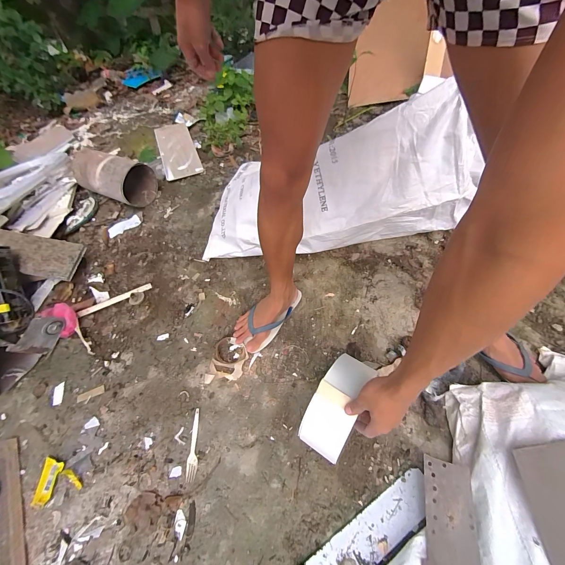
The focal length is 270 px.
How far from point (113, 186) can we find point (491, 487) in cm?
153.8

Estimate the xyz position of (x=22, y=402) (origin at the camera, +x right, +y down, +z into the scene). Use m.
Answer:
(-0.736, 0.340, 0.771)

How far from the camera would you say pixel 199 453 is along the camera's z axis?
0.66 m

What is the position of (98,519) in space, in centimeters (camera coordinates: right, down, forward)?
(-41.3, 53.2, 61.2)

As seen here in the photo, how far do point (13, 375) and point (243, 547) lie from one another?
2.637 ft

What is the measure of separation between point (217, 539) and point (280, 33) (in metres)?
0.91

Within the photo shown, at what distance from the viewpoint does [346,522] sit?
1.858 feet

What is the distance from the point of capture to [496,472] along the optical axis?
51.9 centimetres

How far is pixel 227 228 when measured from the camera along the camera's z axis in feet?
3.23

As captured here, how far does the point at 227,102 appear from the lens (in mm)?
1593

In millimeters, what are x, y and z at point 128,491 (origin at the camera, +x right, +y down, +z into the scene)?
(-357, 483, 632)

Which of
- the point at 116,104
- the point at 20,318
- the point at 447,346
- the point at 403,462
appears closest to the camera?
the point at 447,346

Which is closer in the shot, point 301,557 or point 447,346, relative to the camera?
point 447,346

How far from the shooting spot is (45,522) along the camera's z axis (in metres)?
0.62

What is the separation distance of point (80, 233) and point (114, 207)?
191 mm

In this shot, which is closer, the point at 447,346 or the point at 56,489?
the point at 447,346

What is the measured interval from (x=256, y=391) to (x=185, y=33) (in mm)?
786

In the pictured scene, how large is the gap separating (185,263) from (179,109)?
1590mm

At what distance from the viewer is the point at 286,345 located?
0.81 metres

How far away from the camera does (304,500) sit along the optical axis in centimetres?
59.2

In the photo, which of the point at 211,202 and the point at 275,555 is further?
the point at 211,202

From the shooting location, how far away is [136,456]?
67.0 centimetres

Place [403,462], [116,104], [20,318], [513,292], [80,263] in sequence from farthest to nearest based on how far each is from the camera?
[116,104], [80,263], [20,318], [403,462], [513,292]
